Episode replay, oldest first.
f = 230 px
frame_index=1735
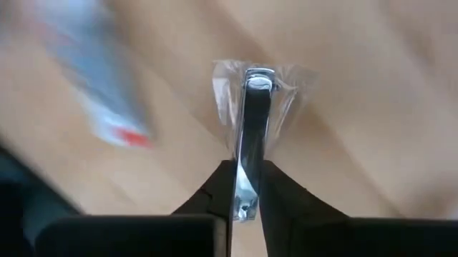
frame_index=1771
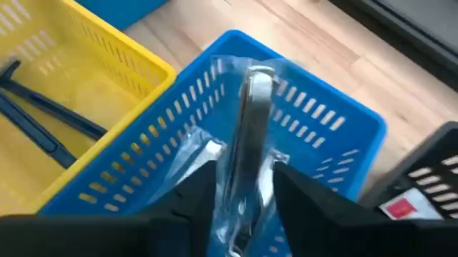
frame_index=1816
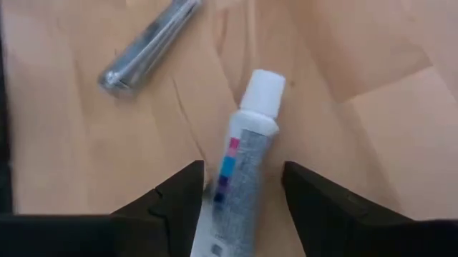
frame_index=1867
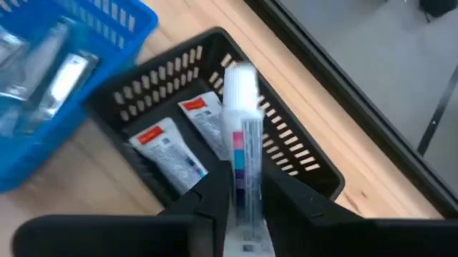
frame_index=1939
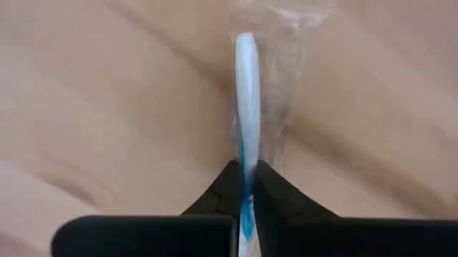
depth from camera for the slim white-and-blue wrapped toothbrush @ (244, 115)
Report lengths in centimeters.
9.7 cm
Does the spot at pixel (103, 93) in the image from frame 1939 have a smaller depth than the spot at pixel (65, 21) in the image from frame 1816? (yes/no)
Yes
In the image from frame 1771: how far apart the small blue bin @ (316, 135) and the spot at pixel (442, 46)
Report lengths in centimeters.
17.0 cm
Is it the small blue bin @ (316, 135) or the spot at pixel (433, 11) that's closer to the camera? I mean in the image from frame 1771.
The small blue bin @ (316, 135)
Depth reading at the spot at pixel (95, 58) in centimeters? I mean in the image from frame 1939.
9.3 cm
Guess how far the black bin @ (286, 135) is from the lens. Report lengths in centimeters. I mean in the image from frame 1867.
18.6 cm
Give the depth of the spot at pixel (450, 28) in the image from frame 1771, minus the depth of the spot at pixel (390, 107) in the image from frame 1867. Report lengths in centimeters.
-137.0 cm
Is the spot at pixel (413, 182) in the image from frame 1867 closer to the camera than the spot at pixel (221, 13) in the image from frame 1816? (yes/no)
No
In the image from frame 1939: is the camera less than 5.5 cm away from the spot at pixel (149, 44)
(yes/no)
No
